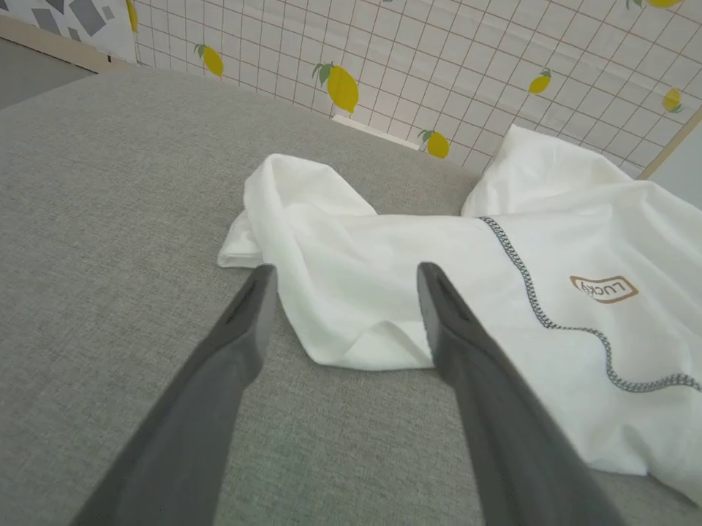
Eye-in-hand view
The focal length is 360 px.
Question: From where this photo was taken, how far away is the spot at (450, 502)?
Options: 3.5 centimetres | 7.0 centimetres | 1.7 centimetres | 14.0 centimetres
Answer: 14.0 centimetres

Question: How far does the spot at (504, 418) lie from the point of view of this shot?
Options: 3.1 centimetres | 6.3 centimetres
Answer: 6.3 centimetres

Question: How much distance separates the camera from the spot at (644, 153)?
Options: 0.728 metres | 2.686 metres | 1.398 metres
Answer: 0.728 metres

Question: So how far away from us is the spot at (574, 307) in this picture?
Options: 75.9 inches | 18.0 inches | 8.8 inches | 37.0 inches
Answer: 8.8 inches

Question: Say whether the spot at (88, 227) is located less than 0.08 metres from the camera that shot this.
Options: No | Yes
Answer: No

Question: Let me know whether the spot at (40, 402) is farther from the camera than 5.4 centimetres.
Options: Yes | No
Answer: Yes

